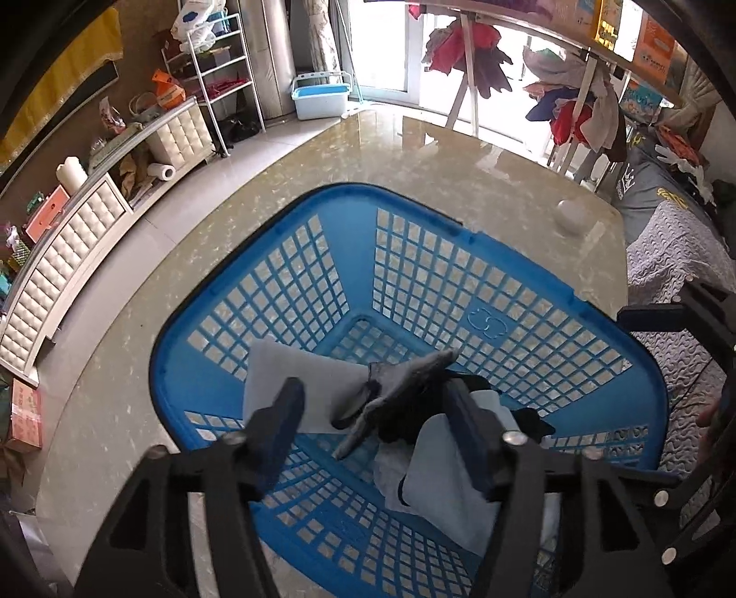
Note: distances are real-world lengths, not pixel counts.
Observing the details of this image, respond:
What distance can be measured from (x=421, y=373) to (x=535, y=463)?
3.77 inches

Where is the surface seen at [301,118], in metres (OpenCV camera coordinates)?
(-0.419, -1.131, 1.381)

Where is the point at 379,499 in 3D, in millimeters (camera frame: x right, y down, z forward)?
(6, 150, 183)

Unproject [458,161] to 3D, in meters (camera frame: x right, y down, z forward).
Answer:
(0.149, -0.250, 0.420)

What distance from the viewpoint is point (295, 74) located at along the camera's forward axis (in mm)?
1249

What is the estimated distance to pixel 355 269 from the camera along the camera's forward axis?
0.744 feet

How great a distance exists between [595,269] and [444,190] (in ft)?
0.828

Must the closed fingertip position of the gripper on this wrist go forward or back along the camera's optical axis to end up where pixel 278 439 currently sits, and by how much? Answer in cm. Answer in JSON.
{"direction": "back", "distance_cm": 5.3}

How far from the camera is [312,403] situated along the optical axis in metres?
0.186

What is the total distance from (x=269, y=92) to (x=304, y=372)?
1764 millimetres

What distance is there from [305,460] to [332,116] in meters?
1.749

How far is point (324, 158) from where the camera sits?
424mm

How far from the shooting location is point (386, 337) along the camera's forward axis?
261 mm

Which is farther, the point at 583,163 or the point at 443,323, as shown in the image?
the point at 583,163

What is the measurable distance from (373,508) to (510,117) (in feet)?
5.930

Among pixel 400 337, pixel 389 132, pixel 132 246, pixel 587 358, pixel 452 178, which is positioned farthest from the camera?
pixel 132 246

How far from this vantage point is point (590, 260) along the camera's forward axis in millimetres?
312

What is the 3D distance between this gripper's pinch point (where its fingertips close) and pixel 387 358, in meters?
0.123

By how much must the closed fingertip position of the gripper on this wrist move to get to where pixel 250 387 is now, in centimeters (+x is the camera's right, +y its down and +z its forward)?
(-8.1, 1.9, 4.1)

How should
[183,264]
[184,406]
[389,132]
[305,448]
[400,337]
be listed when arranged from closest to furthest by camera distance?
[184,406]
[305,448]
[400,337]
[183,264]
[389,132]

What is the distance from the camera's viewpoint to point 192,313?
130 millimetres

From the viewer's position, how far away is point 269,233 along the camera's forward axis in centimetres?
15.3

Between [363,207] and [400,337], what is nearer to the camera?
[363,207]

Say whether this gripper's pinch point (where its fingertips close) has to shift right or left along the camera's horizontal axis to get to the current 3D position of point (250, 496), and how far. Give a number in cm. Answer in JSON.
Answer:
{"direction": "left", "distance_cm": 3.2}

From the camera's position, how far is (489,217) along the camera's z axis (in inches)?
13.68

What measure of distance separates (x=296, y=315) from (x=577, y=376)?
21.6cm

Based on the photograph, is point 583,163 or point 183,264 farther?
point 583,163
